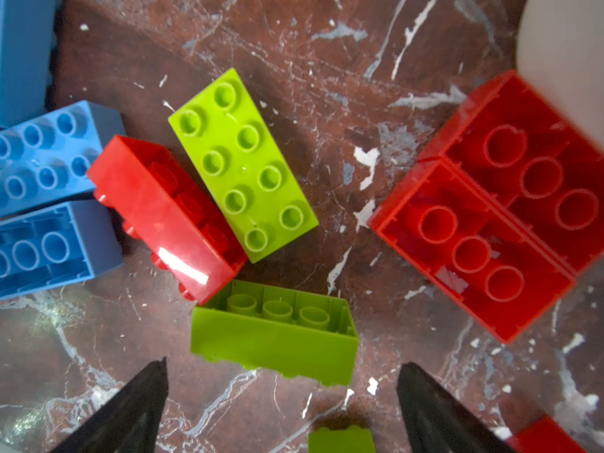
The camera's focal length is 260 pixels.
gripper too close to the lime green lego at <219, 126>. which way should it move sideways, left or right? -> Right.
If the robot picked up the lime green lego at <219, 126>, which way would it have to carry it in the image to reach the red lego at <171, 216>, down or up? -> Down.
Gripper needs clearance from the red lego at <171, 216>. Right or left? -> Right.
